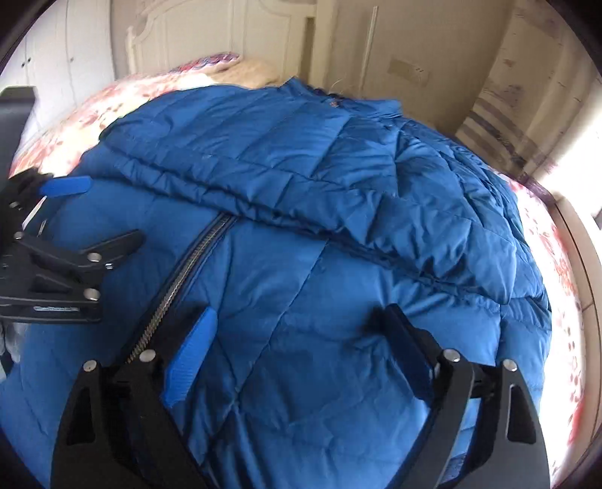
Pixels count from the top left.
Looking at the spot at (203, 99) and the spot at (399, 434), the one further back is the spot at (203, 99).
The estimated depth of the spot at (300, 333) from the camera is four inches.
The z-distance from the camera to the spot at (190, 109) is seven inches.
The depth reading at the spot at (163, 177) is six inches.
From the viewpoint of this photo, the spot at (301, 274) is five inches away.
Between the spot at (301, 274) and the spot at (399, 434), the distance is four inches.
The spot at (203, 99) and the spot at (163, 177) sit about five inches from each other.
